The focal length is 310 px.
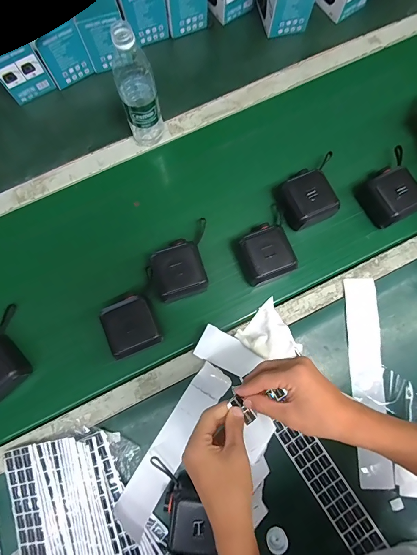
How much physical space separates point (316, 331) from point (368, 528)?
316 mm

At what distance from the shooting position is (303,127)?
745 mm

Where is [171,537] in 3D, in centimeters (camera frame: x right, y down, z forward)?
(-5.4, 37.9, 45.5)

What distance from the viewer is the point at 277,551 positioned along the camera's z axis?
1.582 feet

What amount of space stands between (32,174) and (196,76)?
428 mm

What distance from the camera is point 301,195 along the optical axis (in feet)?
1.860

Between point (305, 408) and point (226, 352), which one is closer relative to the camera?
point (305, 408)

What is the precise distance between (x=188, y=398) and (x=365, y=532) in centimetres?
34.8

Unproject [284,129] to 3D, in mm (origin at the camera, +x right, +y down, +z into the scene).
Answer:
(187, -364, 763)

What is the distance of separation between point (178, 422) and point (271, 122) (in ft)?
2.317

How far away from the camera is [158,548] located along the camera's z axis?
492 millimetres

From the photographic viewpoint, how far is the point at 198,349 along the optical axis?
536mm

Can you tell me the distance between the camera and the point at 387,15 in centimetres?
71.0

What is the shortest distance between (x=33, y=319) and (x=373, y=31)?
1006 mm

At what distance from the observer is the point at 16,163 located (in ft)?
2.061

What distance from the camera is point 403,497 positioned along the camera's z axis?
506 millimetres

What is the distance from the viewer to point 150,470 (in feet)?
1.713

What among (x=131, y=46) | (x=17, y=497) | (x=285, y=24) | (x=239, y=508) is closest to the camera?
(x=239, y=508)

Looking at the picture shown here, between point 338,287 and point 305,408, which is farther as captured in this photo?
point 338,287

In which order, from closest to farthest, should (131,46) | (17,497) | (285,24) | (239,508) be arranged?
(239,508) → (131,46) → (17,497) → (285,24)

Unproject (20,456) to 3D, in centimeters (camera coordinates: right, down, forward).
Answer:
(-31.0, 29.5, 51.4)

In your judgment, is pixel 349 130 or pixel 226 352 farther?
pixel 349 130

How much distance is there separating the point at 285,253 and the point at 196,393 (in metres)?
0.290
